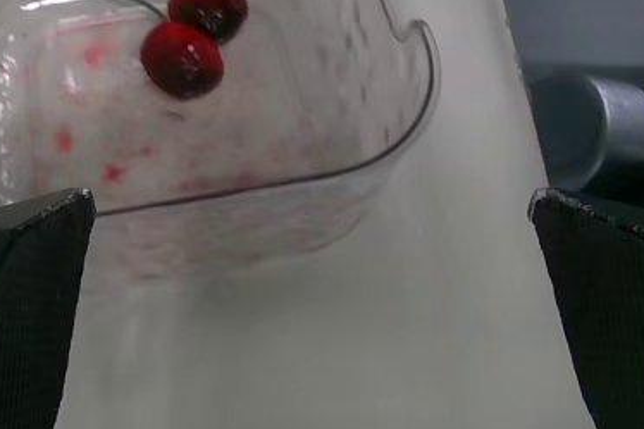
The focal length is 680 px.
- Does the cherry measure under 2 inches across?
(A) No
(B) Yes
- B
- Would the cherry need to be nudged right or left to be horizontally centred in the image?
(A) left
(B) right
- B
